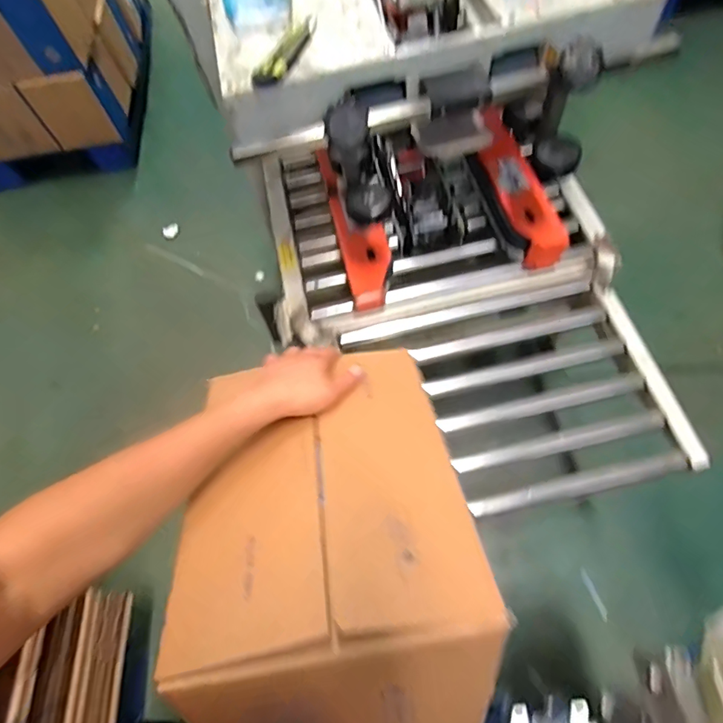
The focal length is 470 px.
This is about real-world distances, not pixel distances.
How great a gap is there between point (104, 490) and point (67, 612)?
766 mm

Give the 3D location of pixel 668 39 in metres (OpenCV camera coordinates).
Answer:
(0.460, -0.484, 0.689)

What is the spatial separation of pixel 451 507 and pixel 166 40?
8.299ft

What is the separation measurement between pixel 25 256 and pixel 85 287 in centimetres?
30.4

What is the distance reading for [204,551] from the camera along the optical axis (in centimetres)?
37.5

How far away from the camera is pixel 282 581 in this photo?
352 millimetres

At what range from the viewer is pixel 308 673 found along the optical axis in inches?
12.93

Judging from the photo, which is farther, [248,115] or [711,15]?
[711,15]

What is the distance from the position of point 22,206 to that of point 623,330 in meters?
2.198

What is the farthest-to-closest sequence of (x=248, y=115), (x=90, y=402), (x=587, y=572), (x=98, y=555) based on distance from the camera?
(x=90, y=402) > (x=587, y=572) > (x=248, y=115) > (x=98, y=555)

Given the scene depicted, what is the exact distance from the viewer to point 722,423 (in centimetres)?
130.0

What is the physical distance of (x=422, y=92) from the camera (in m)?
0.710

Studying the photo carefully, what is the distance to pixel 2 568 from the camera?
11.49 inches

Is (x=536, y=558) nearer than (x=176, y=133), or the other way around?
(x=536, y=558)

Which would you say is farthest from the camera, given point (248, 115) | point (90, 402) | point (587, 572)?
point (90, 402)

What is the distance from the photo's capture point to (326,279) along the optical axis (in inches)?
39.46

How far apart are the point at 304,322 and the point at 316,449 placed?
1.781ft

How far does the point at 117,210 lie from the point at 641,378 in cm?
187.8

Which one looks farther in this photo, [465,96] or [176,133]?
[176,133]

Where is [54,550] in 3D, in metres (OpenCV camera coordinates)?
(-0.203, 0.125, 0.315)

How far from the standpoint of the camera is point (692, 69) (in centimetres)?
196.6

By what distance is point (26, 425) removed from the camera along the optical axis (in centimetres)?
168.0

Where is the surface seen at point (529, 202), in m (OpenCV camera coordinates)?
(0.331, -0.312, 0.912)
